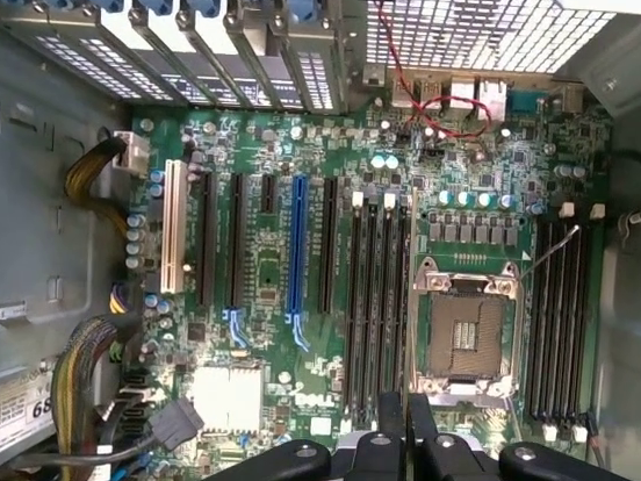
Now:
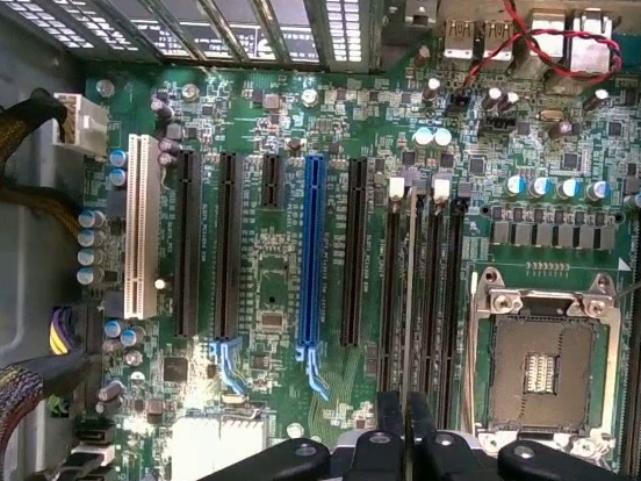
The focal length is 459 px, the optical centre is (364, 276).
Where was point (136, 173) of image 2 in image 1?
[170, 188]
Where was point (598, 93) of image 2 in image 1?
[503, 132]
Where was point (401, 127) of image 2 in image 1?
[362, 154]
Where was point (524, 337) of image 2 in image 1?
[452, 308]
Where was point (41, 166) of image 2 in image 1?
[102, 183]
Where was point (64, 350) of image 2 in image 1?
[122, 311]
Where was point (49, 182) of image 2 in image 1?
[107, 194]
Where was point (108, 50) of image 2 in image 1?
[151, 99]
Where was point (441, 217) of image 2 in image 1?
[391, 221]
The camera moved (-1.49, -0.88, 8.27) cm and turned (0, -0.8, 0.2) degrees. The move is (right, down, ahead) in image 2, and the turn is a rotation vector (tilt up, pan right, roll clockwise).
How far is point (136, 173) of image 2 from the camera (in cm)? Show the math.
In image 1: (170, 188)
Lens distortion: small
Corrected for the turn = (170, 188) rotated by (0, 0.8, -0.2) degrees = (177, 189)
Disparity in x = 177 - 136 = 41 px
Pixels from centre = 177 - 364 = -187 px
Depth = (focal length * move right - pixels from centre * move ahead) / disparity = (459 * (-1.49) - (-187) * 8.27) / 41 = (-683.91 - (-1546.49)) / 41 = 862.58 / 41 = 21.0 cm
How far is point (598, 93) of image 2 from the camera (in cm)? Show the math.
In image 1: (503, 132)
Lens distortion: small
Corrected for the turn = (503, 132) rotated by (0, 0.8, -0.2) degrees = (510, 131)
Disparity in x = 510 - 598 = -88 px
Pixels from centre = 510 - 364 = 146 px
Depth = (focal length * move right - pixels from centre * move ahead) / disparity = (459 * (-1.49) - 146 * 8.27) / (-88) = (-683.91 - 1207.42) / (-88) = -1891.33 / (-88) = 21.5 cm
